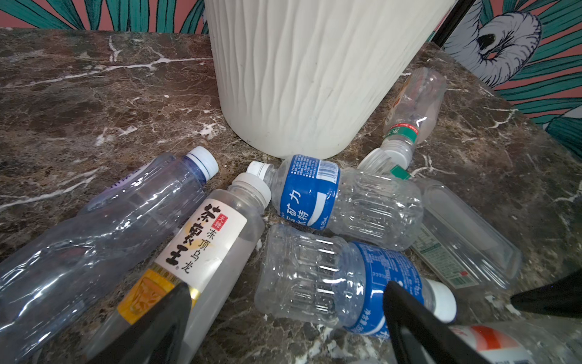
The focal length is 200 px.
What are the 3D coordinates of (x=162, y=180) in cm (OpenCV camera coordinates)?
(-10.1, 0.4, 16.8)

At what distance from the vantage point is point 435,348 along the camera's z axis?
6.4 cm

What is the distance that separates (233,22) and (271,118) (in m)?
0.08

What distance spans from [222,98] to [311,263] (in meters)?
0.21

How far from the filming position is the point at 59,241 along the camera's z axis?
0.432 feet

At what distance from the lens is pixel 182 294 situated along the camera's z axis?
0.09m

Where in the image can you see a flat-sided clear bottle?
[463, 236]

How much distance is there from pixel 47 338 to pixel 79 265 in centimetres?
4.5

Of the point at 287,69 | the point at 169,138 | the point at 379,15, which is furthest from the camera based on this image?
the point at 169,138

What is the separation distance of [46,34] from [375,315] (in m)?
0.54

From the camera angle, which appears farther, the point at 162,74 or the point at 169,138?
the point at 162,74

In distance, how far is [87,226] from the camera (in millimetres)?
138

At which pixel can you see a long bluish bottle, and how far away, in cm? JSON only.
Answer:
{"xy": [94, 230], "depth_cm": 13.9}

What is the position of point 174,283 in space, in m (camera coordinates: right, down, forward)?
(-0.068, 0.062, 0.125)

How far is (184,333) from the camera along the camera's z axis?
0.09 m

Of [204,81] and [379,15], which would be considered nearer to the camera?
[379,15]

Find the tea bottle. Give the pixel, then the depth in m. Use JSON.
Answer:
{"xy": [202, 249], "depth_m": 0.139}

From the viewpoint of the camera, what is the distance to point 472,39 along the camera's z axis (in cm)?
60.1

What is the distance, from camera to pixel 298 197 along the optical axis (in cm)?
18.1

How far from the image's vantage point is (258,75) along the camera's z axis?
0.18 m
